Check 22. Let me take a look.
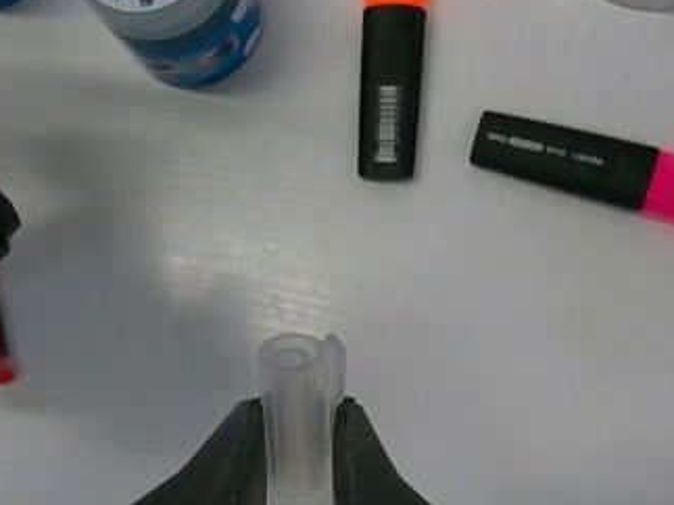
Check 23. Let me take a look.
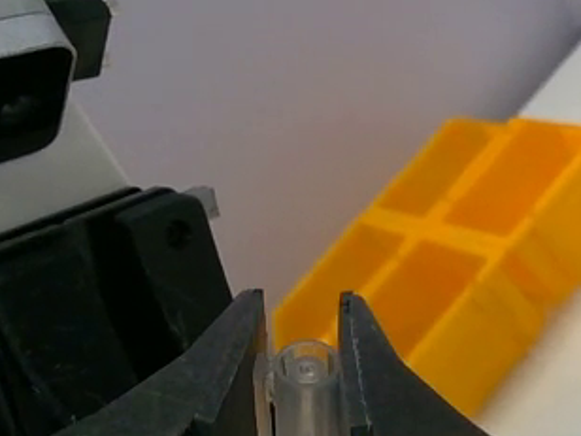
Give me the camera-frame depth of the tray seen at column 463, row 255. 591 millimeters
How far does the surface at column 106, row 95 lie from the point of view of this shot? 743 millimeters
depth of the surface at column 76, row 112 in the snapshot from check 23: 195 millimeters
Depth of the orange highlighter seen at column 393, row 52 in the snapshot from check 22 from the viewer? 355 millimeters
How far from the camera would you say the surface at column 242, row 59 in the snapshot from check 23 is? 788 millimeters
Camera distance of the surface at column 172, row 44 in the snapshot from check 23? 760 millimeters
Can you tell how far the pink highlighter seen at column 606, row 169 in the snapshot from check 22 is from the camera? 335 millimeters
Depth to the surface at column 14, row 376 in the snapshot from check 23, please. 173 millimeters
